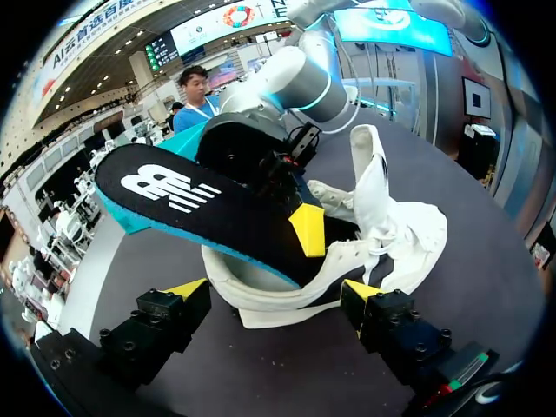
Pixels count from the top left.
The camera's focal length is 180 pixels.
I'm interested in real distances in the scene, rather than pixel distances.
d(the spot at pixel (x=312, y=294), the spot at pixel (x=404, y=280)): 10 centimetres.
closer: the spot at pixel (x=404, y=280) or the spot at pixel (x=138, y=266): The spot at pixel (x=404, y=280).
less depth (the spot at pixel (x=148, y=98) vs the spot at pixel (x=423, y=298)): The spot at pixel (x=423, y=298).
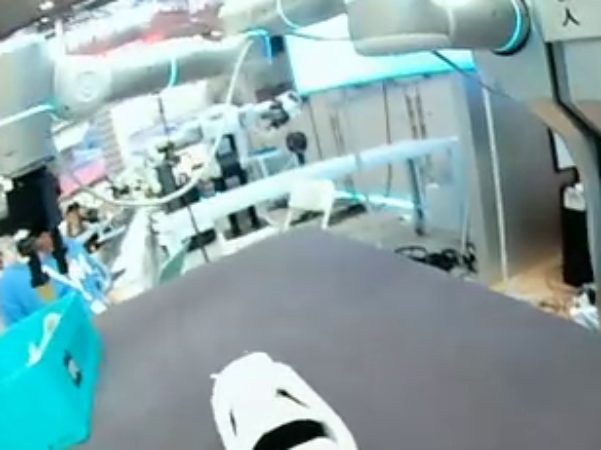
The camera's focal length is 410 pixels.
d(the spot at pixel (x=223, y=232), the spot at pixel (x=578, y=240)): 290 centimetres.
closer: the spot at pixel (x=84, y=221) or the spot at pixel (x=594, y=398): The spot at pixel (x=594, y=398).
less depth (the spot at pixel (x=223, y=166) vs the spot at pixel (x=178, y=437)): The spot at pixel (x=178, y=437).
